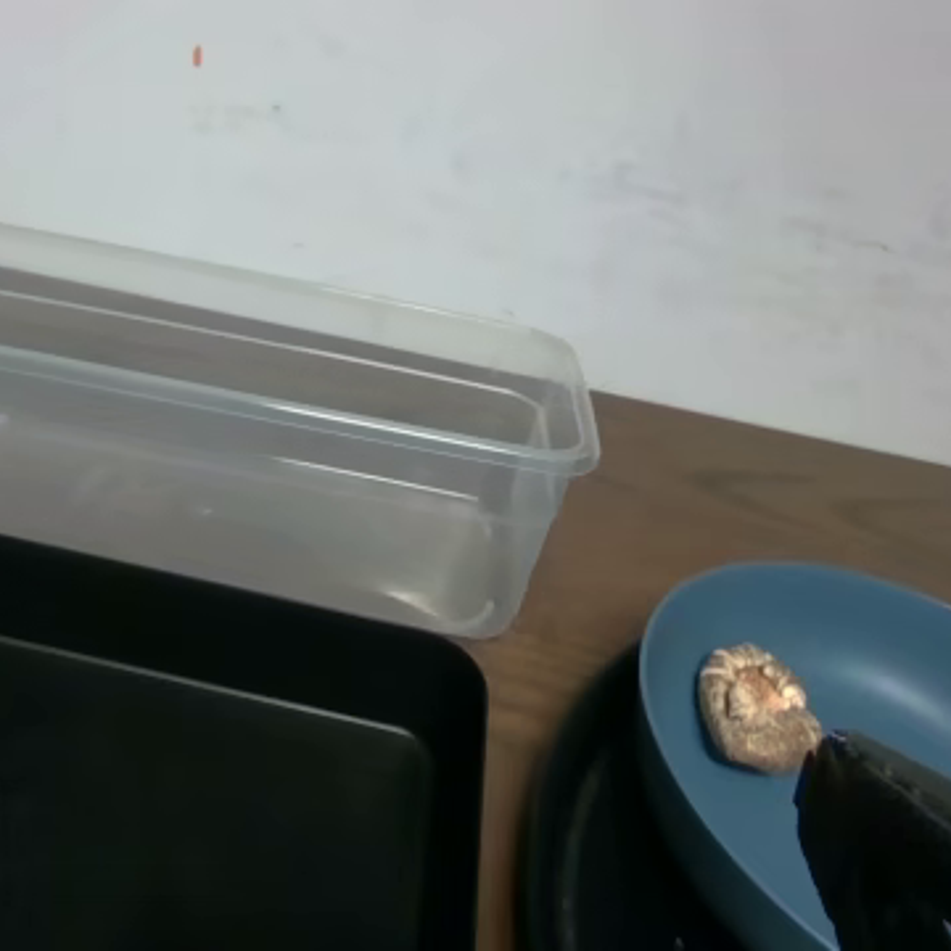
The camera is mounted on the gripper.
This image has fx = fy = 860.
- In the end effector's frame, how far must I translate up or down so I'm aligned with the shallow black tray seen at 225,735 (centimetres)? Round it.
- down 14 cm
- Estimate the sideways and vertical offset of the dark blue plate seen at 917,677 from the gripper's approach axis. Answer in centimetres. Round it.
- right 22 cm, down 16 cm
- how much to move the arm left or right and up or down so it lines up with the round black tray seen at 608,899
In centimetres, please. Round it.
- right 7 cm, down 17 cm
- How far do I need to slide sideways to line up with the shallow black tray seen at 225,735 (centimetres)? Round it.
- left 6 cm
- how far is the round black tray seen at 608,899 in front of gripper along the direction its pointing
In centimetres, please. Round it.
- approximately 11 cm
